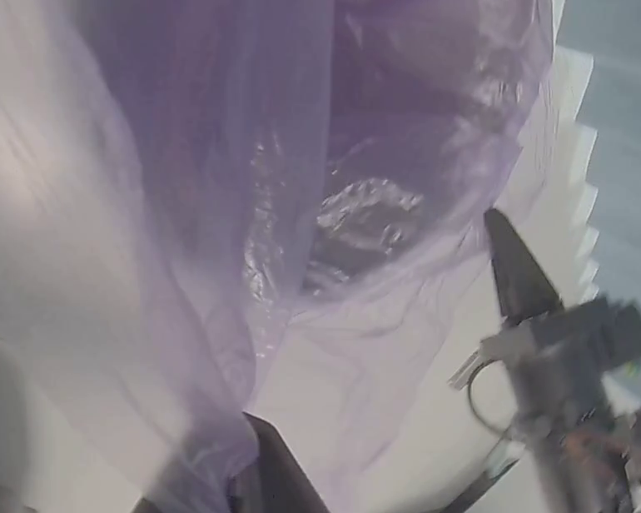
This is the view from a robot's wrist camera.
Operator: Distance between pixel (522, 216) and pixel (454, 308) please
I need it in cm. No need to be exact. Answer in a sentence.
Robot: They're about 21 centimeters apart.
Operator: Where along the depth axis is pixel (48, 460), counting from the camera (cm)? No need to be exact. Tell me briefly.
Robot: 46 centimeters or so.
Operator: In this picture, how far from the camera is pixel (454, 308) (cm)? No need to be exact. Tell me briefly.
Robot: 83 centimeters.
Operator: Out of pixel (380, 330) and pixel (479, 285), which one is the farther away? Answer in a sentence.
Robot: My answer is pixel (479, 285).
Operator: In this photo, does pixel (349, 413) lie less than 30 centimeters from the point the shot was taken from? (yes/no)
Robot: No
Operator: Report the point-to-point distance between pixel (479, 285) and pixel (349, 413). I need it in cm. No need to be exact. Answer in a sentence.
Robot: My estimate is 35 centimeters.
